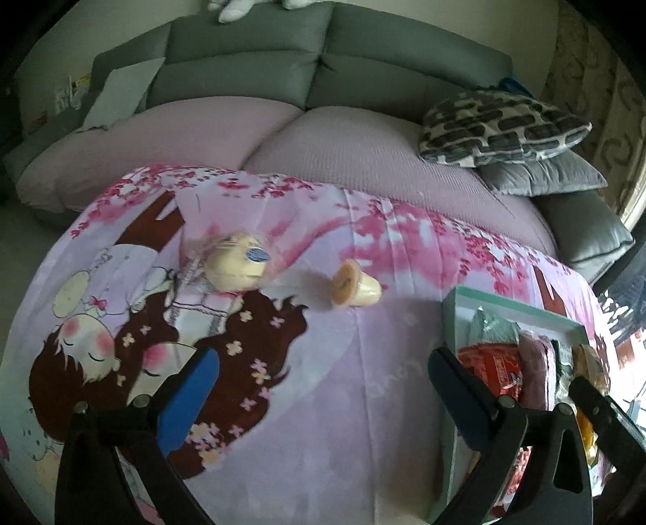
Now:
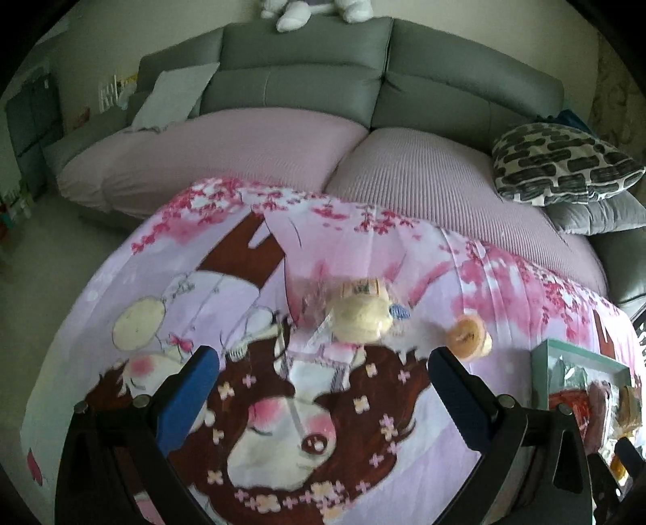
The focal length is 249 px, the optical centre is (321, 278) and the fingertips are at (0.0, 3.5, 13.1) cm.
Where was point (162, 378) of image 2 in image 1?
[85, 334]
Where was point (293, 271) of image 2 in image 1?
[188, 235]
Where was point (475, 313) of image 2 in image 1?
[368, 262]
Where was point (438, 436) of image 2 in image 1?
[317, 384]
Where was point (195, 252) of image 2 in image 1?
[116, 229]
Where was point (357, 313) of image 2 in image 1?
[218, 260]
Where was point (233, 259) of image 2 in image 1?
[143, 231]
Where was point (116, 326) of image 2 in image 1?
[56, 298]
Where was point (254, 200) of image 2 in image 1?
[171, 181]
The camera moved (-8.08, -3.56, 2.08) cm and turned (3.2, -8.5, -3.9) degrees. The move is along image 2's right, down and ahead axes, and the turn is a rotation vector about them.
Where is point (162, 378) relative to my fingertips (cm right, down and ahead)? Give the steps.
In image 1: (85, 334)
Lens distortion: too large to triangulate
Depth: about 17.0 cm
Right of the camera: about -13.9 cm
Down from the camera: about 8.7 cm
From the fingertips = (right, down, depth) - fingertips = (-13.9, 8.7, 17.0) - (0.0, 3.5, 13.1) = (-13.9, 5.2, 3.9) cm
Between the fingers? no
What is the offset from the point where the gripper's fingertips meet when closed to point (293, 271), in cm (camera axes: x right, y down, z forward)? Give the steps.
In image 1: (188, 235)
Lens distortion: too large to triangulate
Depth: about 25.3 cm
Right of the camera = (x - centre x) * depth / focal length = (293 - 321) * 25.3 / 249 = -2.8 cm
Down from the camera = (y - centre y) * depth / focal length = (271 - 278) * 25.3 / 249 = -0.7 cm
From the fingertips = (right, down, depth) - fingertips = (-2.8, -0.7, 25.3) - (0.0, 3.5, 13.1) = (-2.8, -4.2, 12.2) cm
Between the fingers? no
